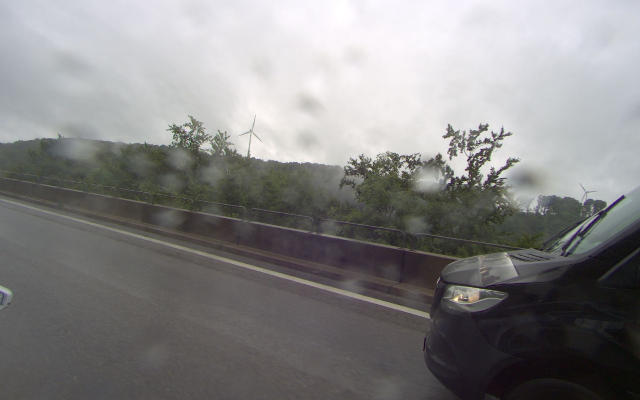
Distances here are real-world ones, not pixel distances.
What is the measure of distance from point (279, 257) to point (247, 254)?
831 millimetres

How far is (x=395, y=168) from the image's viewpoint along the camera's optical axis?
15.1m

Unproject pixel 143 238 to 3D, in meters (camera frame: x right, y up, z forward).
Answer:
(-5.24, -0.83, 9.67)

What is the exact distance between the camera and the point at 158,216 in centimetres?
1192

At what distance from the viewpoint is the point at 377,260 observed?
753 centimetres

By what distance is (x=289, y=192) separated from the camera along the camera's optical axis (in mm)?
19232

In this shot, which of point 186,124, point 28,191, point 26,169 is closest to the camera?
point 28,191

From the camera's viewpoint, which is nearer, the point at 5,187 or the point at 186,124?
the point at 5,187

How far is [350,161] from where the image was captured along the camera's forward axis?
1819 centimetres

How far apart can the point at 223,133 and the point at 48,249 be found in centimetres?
1965

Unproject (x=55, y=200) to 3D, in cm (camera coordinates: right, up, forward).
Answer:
(-1309, 39, 1618)

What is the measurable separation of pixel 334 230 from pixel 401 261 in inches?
339

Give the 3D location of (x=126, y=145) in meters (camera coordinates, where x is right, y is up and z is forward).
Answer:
(-15.76, 4.94, 26.63)

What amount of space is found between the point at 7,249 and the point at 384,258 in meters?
7.60

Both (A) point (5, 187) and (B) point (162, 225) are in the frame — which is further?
(A) point (5, 187)

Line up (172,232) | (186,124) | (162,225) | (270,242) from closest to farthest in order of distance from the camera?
(270,242), (172,232), (162,225), (186,124)

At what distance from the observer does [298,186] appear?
17.1 meters

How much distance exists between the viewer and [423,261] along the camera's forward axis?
23.0 ft

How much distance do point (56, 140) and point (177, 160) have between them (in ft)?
70.5

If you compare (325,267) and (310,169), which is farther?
(310,169)

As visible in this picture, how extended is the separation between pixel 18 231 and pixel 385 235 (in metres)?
12.0

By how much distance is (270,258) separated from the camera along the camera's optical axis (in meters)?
8.33

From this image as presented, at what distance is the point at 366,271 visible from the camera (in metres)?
7.65
